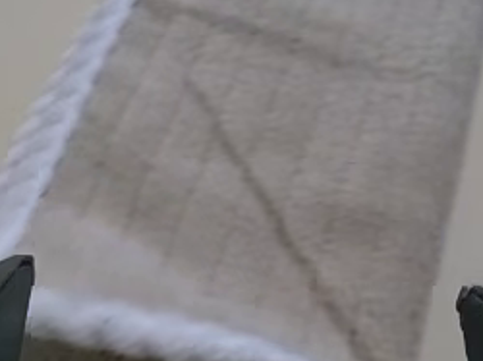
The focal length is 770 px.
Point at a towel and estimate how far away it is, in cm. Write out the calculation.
Position in the image: (227, 182)
Endpoints: (51, 86), (458, 169)
Apparent size = √((458 − 51)² + (169 − 86)²) = 415 px
True size ≈ 11.9 cm
Distance = focal length × true size ÷ apparent size = 770 × 11.9 ÷ 415 = 22.1 cm
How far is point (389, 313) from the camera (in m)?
0.184
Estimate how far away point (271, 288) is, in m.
0.188
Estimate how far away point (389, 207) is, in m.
0.203
